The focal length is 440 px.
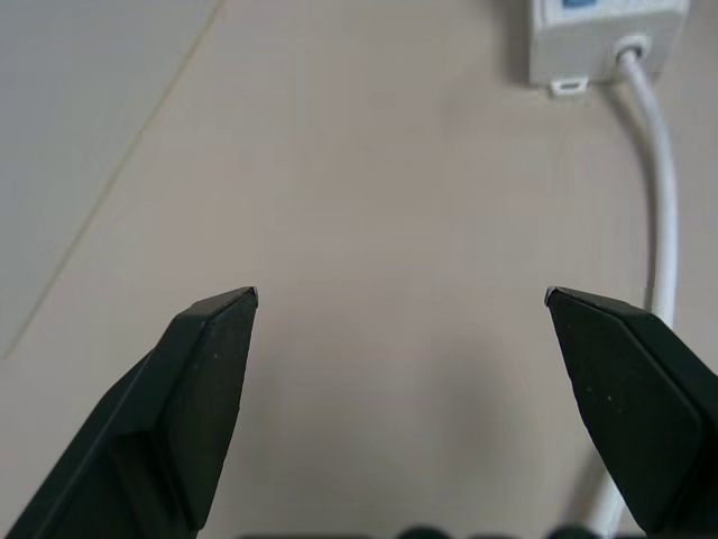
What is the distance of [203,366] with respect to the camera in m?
0.069

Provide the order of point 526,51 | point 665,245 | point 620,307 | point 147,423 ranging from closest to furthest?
1. point 147,423
2. point 620,307
3. point 665,245
4. point 526,51

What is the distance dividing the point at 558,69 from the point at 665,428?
0.607ft

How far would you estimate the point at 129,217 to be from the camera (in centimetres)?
23.0

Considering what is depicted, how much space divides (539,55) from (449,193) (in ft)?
0.252

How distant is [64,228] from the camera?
0.771 ft

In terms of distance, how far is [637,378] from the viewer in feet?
0.231

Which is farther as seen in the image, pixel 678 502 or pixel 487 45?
pixel 487 45

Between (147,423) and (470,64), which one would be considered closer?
(147,423)

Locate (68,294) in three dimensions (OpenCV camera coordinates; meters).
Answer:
(-0.144, 0.012, 0.218)

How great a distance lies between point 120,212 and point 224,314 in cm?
18.8

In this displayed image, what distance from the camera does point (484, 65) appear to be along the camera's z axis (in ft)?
0.724

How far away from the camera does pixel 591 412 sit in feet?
0.278

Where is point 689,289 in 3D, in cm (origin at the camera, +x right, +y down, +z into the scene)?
(11.6, 0.6, 15.3)

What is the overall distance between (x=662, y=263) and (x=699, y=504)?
0.122 m

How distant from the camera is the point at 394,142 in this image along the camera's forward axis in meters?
0.212

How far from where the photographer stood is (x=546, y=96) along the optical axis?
20.4 centimetres

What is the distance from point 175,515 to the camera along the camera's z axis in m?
0.066

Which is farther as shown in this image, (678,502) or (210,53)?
(210,53)

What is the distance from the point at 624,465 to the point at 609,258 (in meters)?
0.108

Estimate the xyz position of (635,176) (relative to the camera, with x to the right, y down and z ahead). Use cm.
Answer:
(11.1, -3.8, 17.7)

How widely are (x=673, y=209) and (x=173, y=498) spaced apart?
0.188 metres

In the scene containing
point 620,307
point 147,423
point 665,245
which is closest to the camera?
point 147,423
